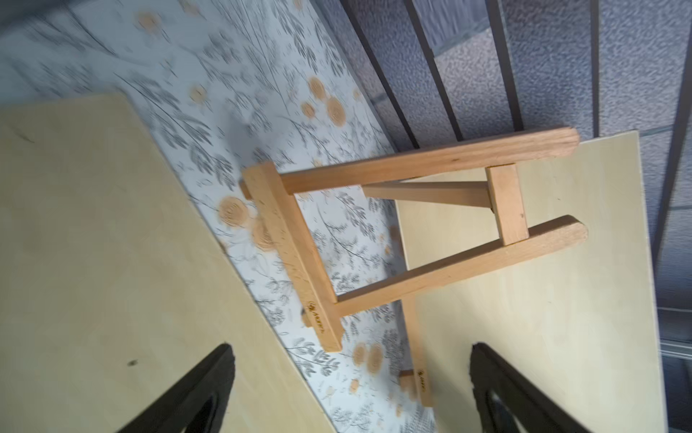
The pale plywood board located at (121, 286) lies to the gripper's left.
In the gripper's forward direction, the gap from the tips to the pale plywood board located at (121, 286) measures 69 millimeters.
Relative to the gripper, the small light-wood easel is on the right.
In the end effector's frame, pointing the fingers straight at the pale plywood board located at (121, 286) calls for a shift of 160 millimeters to the left and 30 millimeters down.
